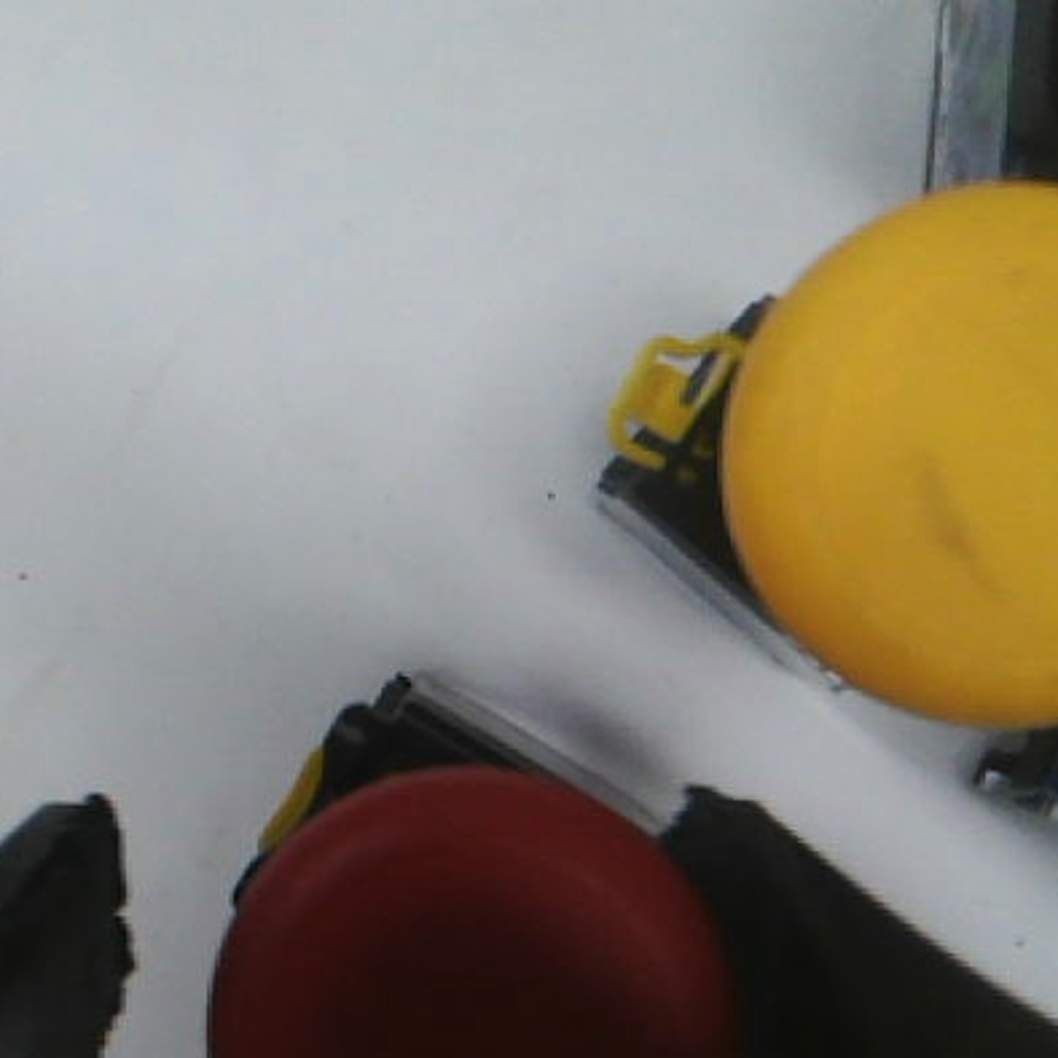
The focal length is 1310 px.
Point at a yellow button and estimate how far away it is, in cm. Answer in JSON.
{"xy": [989, 436], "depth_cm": 9.1}
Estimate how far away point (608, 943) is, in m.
0.09
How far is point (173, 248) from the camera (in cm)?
17.0
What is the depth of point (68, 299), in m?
0.17
